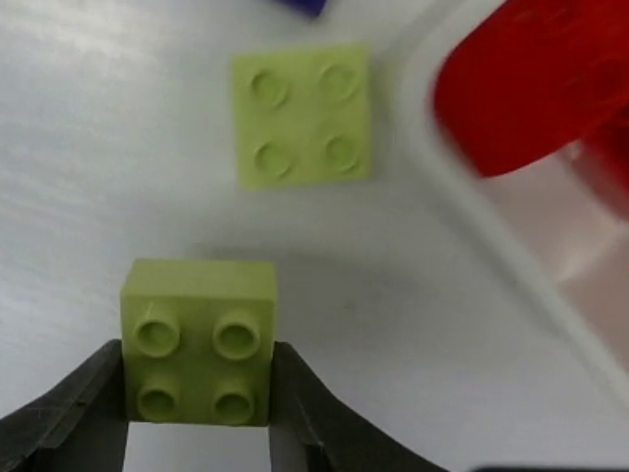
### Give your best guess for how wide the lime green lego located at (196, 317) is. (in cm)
3.1 centimetres.

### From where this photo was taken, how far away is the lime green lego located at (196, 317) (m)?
0.127 metres.

